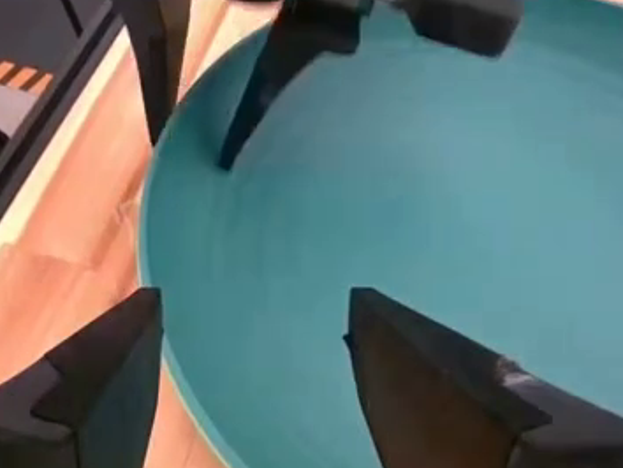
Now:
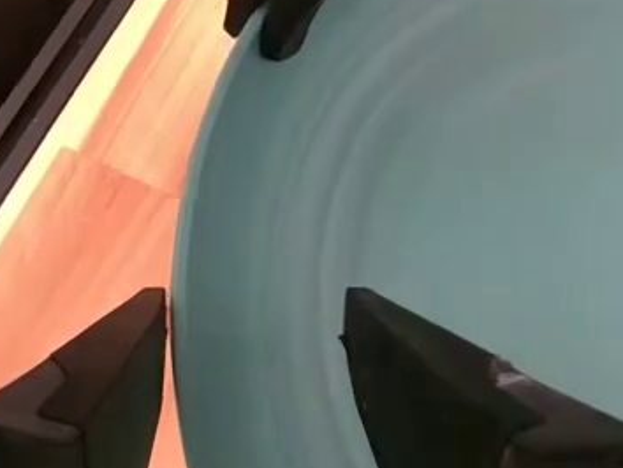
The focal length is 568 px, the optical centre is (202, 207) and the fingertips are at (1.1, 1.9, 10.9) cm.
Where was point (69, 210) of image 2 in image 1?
[9, 288]
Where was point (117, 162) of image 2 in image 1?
[44, 249]
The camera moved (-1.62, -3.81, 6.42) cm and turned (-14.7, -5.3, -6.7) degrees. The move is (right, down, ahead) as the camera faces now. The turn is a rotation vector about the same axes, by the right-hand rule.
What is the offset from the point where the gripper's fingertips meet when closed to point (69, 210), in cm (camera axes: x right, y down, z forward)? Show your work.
Match in image 1: (9, 288)
Lens distortion: small
With the camera's turn undone = (9, 288) rotated by (14.7, 5.3, 6.7) degrees = (66, 122)
Parallax in y = 122 − 210 = -88 px
Pixels from centre = 122 − 207 = -85 px
Depth = (focal length × move down − pixels from centre × move ahead) / parallax = (568 × (-3.81) − (-85) × 6.42) / (-88) = (-2164.08 − (-545.7)) / (-88) = -1618.38 / (-88) = 18.4 cm
Right of the camera = (x − centre x) × depth / focal length = (69 − 202) × 18.4 / 568 = -4.3 cm
Down from the camera = (y − centre y) × depth / focal length = (210 − 207) × 18.4 / 568 = 0.1 cm
Offset = (right, down, depth) − fingertips = (-4.3, 0.1, 18.4) − (1.1, 1.9, 10.9) = (-5.4, -1.8, 7.5) cm
Between the fingers? no
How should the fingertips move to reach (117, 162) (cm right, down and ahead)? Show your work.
Match in image 1: (44, 249)
Lens distortion: small
With the camera's turn undone = (44, 249) rotated by (14.7, 5.3, 6.7) degrees = (102, 87)
Parallax in y = 87 − 162 = -75 px
Pixels from centre = 87 − 207 = -120 px
Depth = (focal length × move down − pixels from centre × move ahead) / parallax = (568 × (-3.81) − (-120) × 6.42) / (-75) = (-2164.08 − (-770.4)) / (-75) = -1393.68 / (-75) = 18.6 cm
Right of the camera = (x − centre x) × depth / focal length = (117 − 202) × 18.6 / 568 = -2.8 cm
Down from the camera = (y − centre y) × depth / focal length = (162 − 207) × 18.6 / 568 = -1.5 cm
Offset = (right, down, depth) − fingertips = (-2.8, -1.5, 18.6) − (1.1, 1.9, 10.9) = (-3.9, -3.4, 7.7) cm
Between the fingers? no
